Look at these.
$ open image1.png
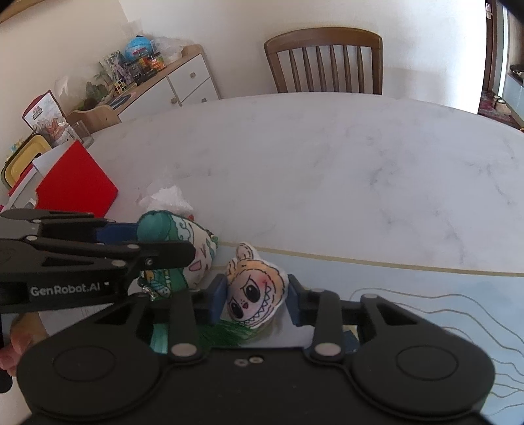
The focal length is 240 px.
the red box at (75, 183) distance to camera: 25.4 cm
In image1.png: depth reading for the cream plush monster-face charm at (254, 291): 12.8 cm
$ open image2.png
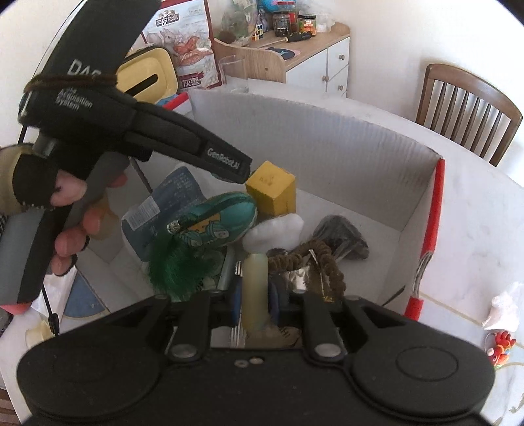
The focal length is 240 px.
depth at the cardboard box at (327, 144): 21.1 cm
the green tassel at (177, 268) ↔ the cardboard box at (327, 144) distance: 17.6 cm
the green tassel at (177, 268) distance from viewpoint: 20.7 cm
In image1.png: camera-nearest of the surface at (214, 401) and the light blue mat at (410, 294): the surface at (214, 401)
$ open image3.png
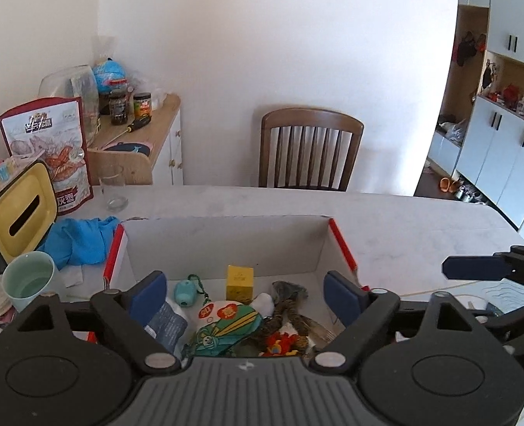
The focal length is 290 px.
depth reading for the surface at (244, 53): 101.7 cm
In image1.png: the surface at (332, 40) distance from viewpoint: 67.8 cm
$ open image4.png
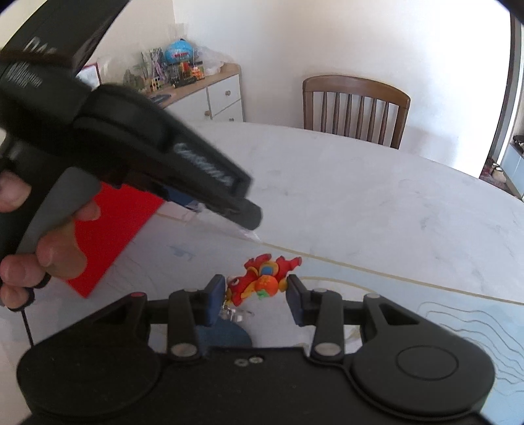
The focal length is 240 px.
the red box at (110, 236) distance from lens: 23.2 cm
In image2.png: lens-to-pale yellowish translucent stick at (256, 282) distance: 12.9 cm
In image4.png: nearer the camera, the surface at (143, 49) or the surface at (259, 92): the surface at (143, 49)
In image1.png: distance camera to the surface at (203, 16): 75.8 cm
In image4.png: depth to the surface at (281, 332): 19.1 cm
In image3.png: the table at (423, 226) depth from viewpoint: 57.6 cm
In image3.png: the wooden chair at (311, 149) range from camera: 123.3 cm
